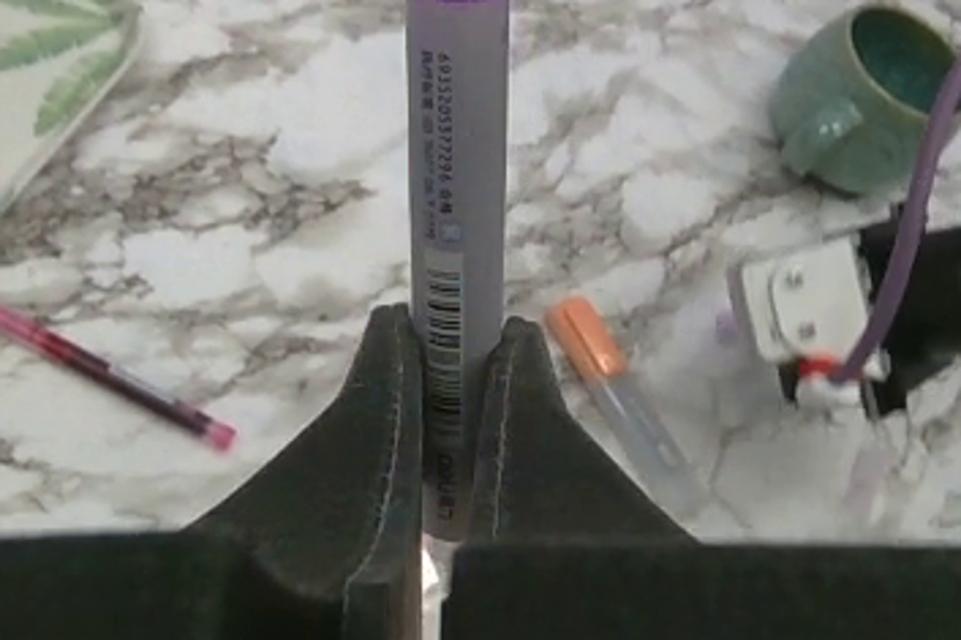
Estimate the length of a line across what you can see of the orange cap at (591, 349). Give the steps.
Real size: about 4.4 cm
Endpoints: (561, 301), (609, 377)
Size in pixels = sqrt((609 - 561)^2 + (377 - 301)^2) = 90 px
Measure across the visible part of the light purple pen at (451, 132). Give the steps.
Real size: about 1.0 cm
Endpoints: (409, 132), (505, 132)
Size in pixels = 505 - 409 = 96 px
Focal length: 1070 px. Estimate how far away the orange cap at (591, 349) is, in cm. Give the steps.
Distance from the camera = focal length * real size / size in pixels = 1070 * 4.4 / 90 = 52.3 cm
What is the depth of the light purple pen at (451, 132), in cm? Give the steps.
Distance from the camera = focal length * real size / size in pixels = 1070 * 1.0 / 96 = 11.1 cm
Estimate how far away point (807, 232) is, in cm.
64.4
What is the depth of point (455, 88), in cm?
11.2
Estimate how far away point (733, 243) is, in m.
0.62
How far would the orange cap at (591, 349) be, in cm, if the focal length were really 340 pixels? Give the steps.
Distance from the camera = focal length * real size / size in pixels = 340 * 4.4 / 90 = 16.6 cm
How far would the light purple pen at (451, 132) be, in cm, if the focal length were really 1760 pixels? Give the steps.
Distance from the camera = focal length * real size / size in pixels = 1760 * 1.0 / 96 = 18.3 cm
